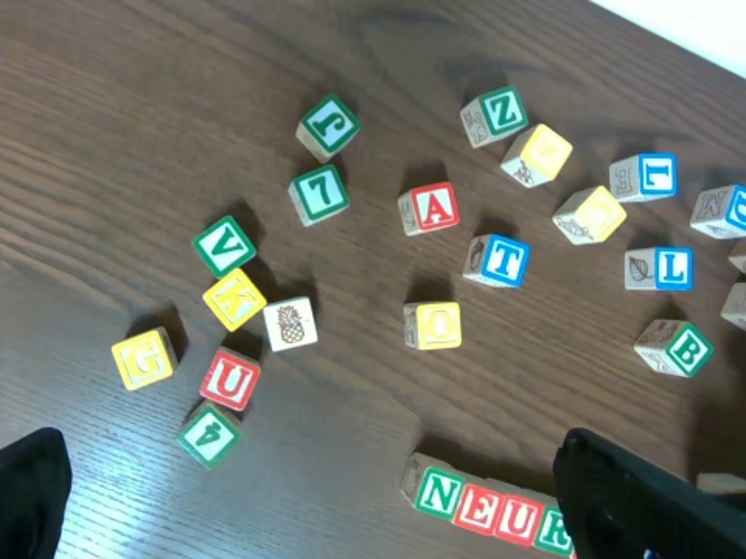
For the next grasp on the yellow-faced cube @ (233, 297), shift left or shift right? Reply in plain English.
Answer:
With respect to the fingers, the yellow-faced cube @ (233, 297) is located on the left.
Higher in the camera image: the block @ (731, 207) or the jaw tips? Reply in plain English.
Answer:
In the camera image, the block @ (731, 207) appears higher than the jaw tips.
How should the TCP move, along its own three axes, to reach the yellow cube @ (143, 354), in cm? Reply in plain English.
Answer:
The hand-frame displacement from the fingertips to the yellow cube @ (143, 354) is 10.2 cm left, 10.7 cm down and 18.9 cm forward.
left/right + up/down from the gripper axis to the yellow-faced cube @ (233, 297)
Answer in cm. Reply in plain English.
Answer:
Aligning the claw with the yellow-faced cube @ (233, 297) in gripper coordinates takes 4.7 cm left and 7.8 cm down.
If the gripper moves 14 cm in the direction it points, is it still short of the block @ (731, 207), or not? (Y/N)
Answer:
Y
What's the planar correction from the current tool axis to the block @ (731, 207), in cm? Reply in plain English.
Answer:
In the gripper's frame, pointing the fingers straight at the block @ (731, 207) calls for a shift of 31.1 cm right and 4.1 cm down.
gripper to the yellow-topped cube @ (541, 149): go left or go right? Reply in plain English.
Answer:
With respect to the fingers, the yellow-topped cube @ (541, 149) is located on the right.
